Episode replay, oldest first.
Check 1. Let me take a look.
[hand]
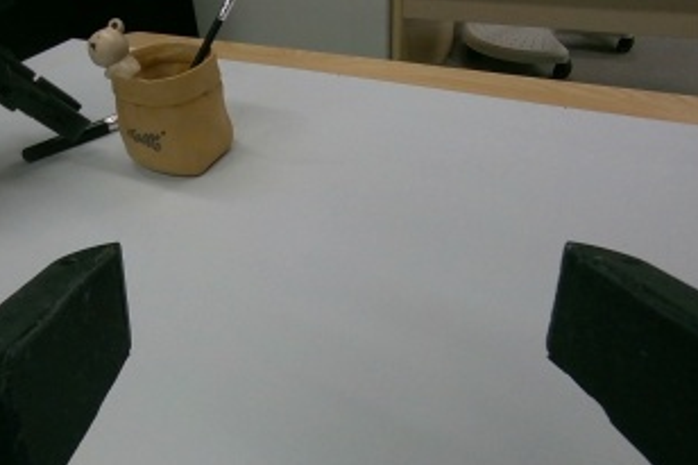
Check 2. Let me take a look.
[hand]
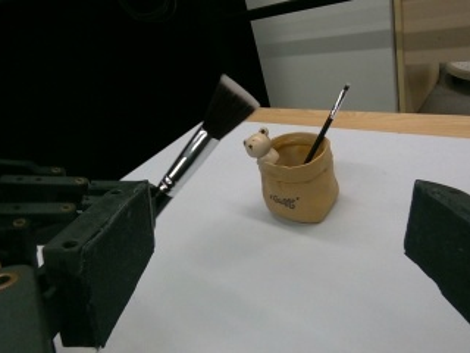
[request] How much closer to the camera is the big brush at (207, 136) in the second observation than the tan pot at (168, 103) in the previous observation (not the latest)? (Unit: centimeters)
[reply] 14.5
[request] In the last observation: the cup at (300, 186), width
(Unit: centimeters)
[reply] 7.5
